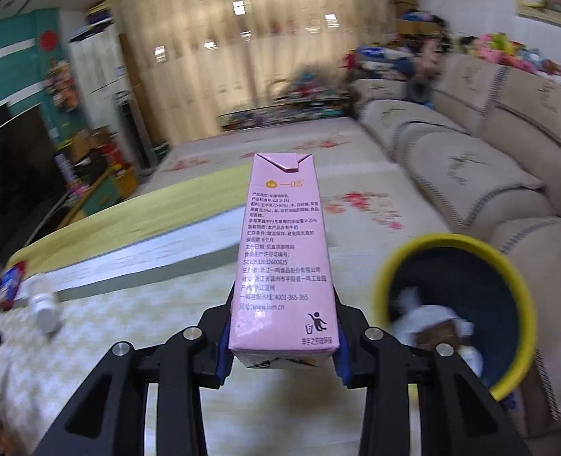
Which of the pink milk carton near 282,254 or the yellow-rimmed bin near 458,309 is the shorter distance from the camera?
Answer:
the pink milk carton
Which of the spot at pixel 332,50 or the spot at pixel 145,250 is the shorter distance from the camera?
Answer:
the spot at pixel 145,250
Which of the spot at pixel 208,107 or the spot at pixel 401,76 is the shorter distance from the camera?
Answer:
the spot at pixel 401,76
